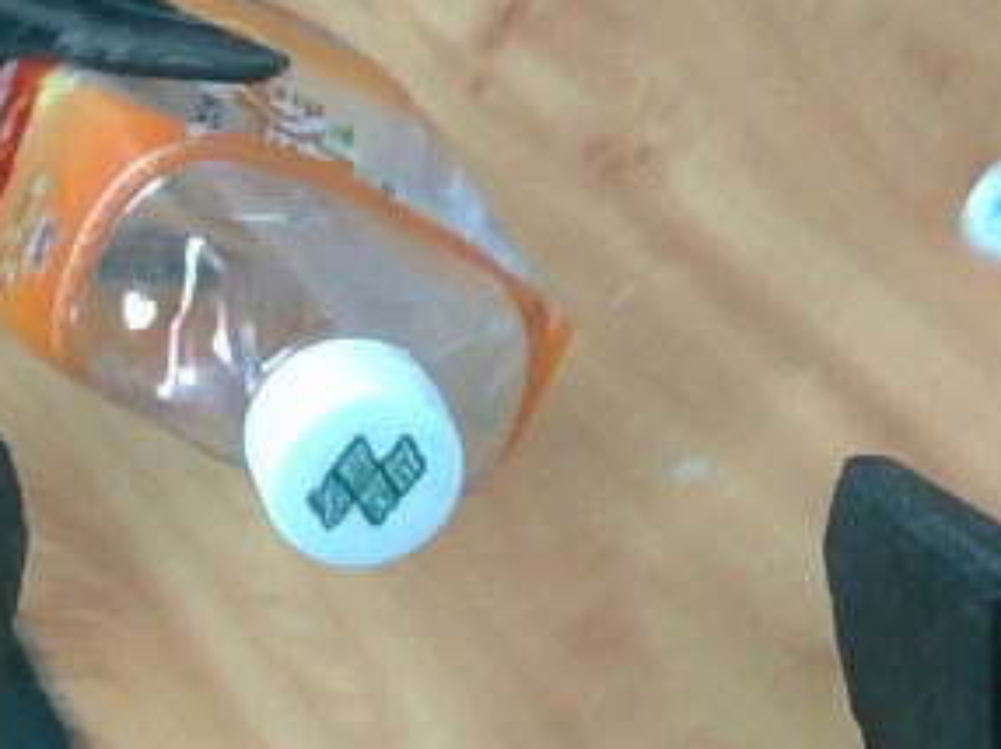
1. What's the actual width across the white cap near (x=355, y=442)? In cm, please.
2.9 cm
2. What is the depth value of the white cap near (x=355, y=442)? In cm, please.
21.0 cm
